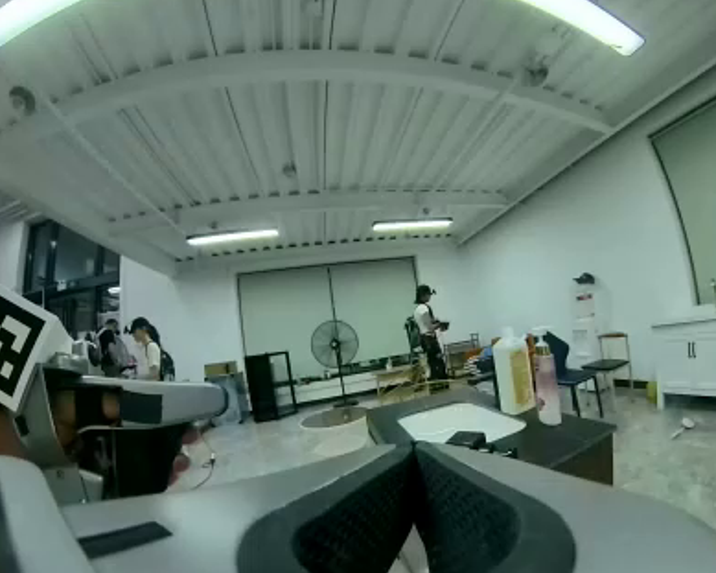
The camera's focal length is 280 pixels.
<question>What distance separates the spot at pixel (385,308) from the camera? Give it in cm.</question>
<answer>513.7 centimetres</answer>
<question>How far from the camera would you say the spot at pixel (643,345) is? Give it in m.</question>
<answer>1.884 metres</answer>
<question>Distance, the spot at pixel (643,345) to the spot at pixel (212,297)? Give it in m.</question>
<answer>6.422 metres</answer>
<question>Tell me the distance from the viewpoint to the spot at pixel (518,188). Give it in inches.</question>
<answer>138.0 inches</answer>
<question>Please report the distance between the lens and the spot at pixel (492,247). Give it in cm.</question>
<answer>444.9 centimetres</answer>
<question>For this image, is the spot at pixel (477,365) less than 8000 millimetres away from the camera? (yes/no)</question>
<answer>yes</answer>
